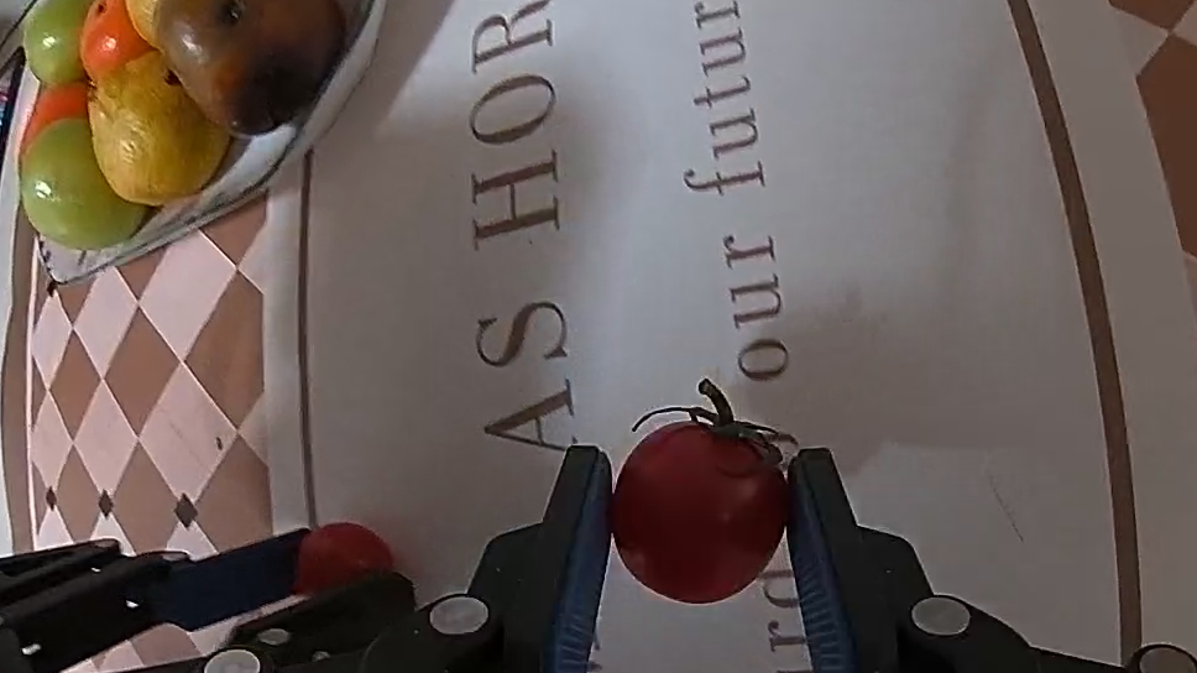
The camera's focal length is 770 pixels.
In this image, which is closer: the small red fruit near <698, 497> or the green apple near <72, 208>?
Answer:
small red fruit
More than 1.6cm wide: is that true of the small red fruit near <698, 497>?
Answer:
Yes.
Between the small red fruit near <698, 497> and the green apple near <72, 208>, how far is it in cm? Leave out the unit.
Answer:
27.2
